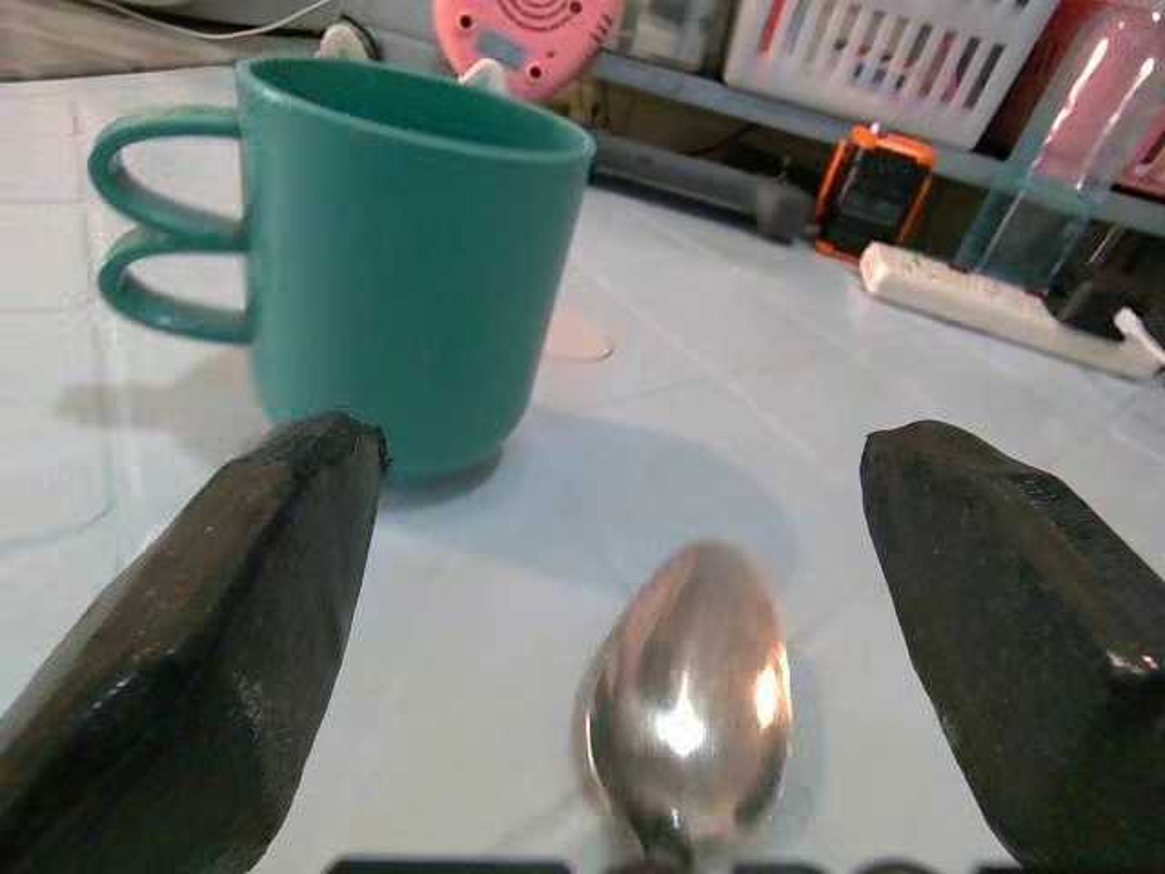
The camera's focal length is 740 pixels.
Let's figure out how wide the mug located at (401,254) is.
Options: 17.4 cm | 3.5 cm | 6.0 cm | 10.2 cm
10.2 cm

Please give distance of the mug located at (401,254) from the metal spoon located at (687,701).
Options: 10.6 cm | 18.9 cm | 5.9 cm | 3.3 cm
10.6 cm

